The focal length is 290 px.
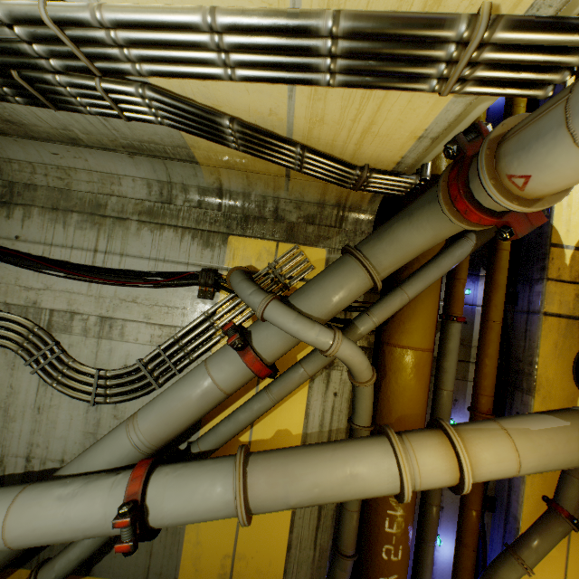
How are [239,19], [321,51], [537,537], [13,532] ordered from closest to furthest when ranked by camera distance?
[239,19]
[321,51]
[13,532]
[537,537]

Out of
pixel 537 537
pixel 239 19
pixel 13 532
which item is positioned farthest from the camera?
pixel 537 537

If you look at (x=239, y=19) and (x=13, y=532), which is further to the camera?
(x=13, y=532)

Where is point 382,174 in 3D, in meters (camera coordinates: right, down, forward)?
(0.92, -1.14, 2.87)

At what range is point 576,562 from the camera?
3.78 m

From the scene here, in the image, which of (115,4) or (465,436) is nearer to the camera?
(115,4)

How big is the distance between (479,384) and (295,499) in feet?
9.64

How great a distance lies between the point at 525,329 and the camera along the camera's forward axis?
409 cm

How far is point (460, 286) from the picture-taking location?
3.90 metres

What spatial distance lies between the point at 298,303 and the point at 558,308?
3.61 metres

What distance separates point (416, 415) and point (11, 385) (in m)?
5.10

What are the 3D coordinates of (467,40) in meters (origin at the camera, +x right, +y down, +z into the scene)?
(0.81, -1.14, 1.33)

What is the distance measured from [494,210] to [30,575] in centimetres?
551

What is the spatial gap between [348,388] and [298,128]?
3.06 m

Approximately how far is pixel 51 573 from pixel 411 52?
528 centimetres

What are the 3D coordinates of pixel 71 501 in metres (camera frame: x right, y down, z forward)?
(-1.90, 1.85, 2.53)

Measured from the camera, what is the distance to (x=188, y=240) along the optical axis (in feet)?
12.5

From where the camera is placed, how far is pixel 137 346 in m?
3.73

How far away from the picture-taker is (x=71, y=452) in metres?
3.67

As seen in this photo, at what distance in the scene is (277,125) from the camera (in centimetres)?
244

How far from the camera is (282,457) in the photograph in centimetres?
269

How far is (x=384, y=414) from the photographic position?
3609 millimetres

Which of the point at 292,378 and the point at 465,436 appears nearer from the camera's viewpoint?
the point at 465,436
